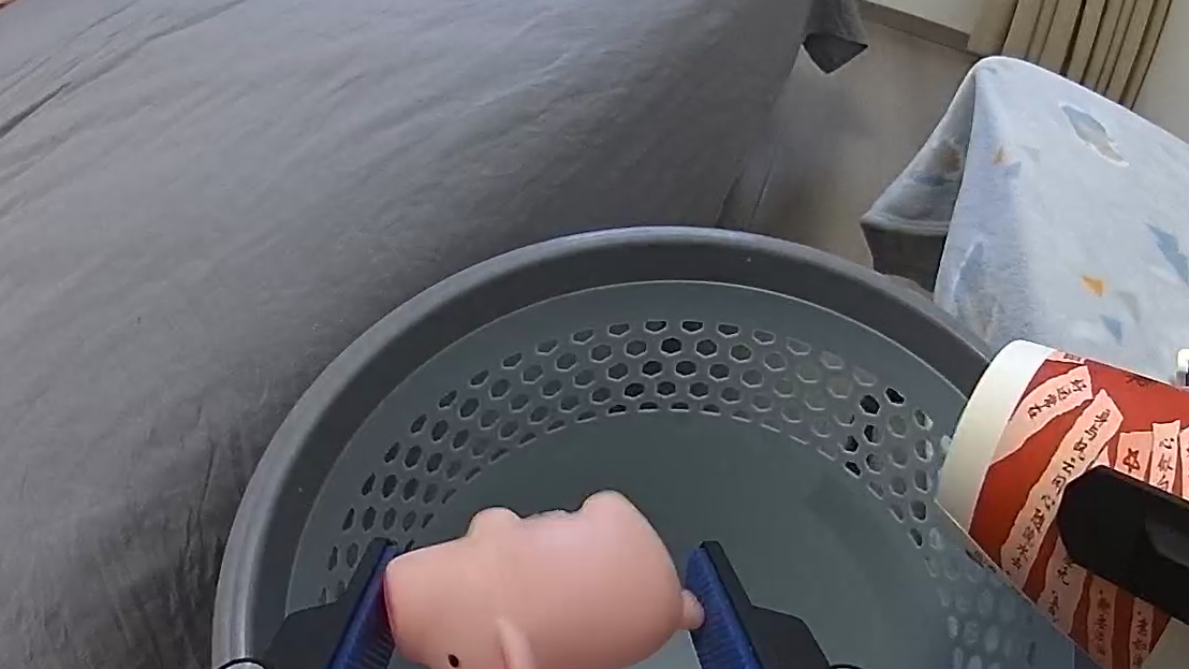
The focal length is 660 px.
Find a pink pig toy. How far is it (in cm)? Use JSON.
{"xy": [512, 607], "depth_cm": 9.0}
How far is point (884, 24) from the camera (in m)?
1.587
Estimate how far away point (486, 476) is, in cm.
27.6
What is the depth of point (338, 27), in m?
0.359
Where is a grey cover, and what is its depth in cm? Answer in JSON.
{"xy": [106, 223], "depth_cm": 24.4}
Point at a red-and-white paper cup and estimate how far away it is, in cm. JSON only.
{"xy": [1048, 412], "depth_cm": 10.4}
